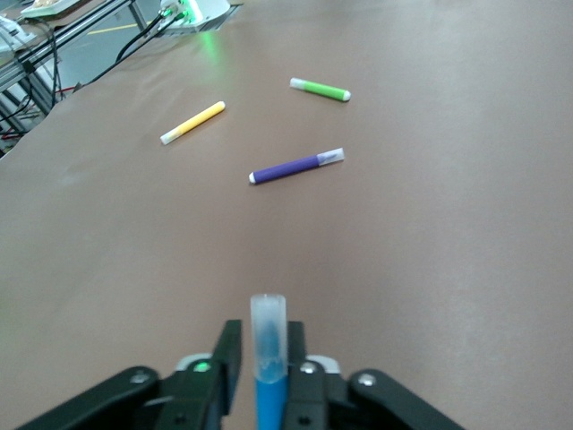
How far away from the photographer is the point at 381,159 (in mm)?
457

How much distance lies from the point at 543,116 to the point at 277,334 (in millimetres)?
486

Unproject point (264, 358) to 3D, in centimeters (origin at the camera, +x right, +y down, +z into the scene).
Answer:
(-1.0, 5.6, 13.6)

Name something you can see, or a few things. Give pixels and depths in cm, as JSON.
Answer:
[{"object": "blue marker", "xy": [267, 359], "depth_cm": 13.6}]

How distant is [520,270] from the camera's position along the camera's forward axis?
0.315 m

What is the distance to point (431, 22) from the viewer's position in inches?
27.37

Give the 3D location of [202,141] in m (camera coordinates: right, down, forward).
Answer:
(-0.145, -0.126, 0.586)

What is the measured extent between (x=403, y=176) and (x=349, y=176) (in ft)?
0.218

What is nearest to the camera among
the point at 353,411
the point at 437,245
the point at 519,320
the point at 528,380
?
the point at 353,411

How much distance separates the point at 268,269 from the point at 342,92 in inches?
13.47

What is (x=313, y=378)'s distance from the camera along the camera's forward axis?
112mm

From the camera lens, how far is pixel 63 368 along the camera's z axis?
355 mm

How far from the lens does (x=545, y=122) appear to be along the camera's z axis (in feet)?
1.430

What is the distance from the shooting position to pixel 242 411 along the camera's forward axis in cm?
28.9

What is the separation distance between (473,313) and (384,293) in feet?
0.251

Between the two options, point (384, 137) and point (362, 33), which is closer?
point (384, 137)

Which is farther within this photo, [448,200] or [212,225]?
[212,225]

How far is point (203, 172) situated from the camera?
528 mm
